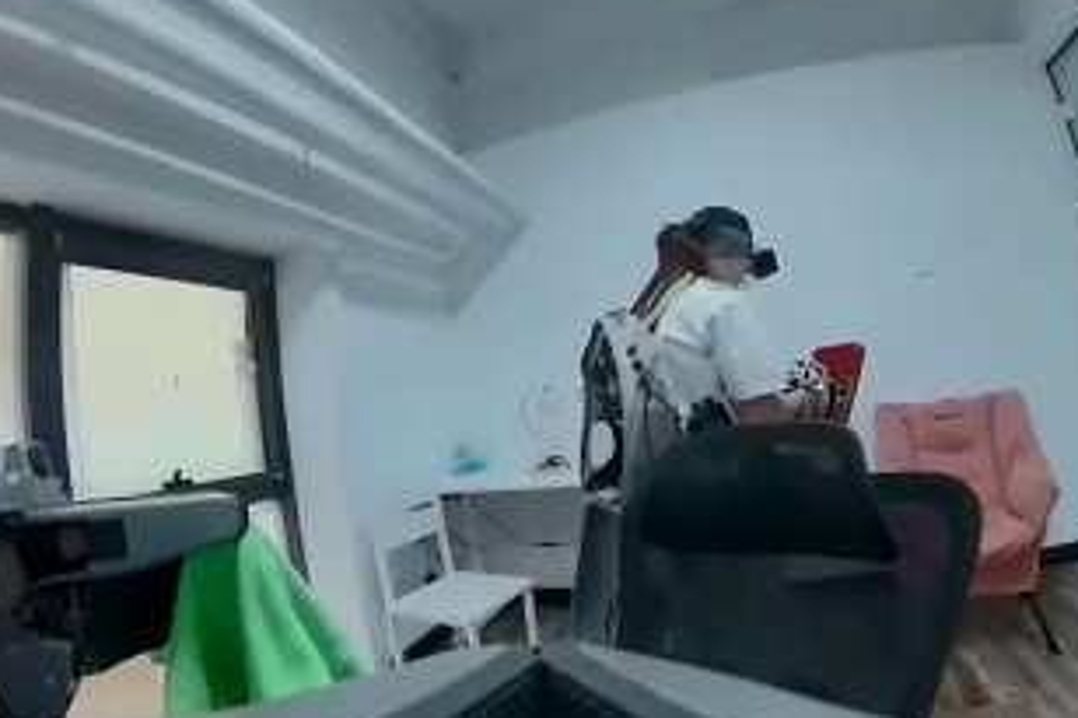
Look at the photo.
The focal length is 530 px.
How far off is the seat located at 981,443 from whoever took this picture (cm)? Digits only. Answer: 186.4
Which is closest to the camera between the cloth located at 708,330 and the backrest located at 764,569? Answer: backrest
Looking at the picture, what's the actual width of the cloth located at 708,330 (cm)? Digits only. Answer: 23.2
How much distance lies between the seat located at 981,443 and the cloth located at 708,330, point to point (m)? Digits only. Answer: 1.681
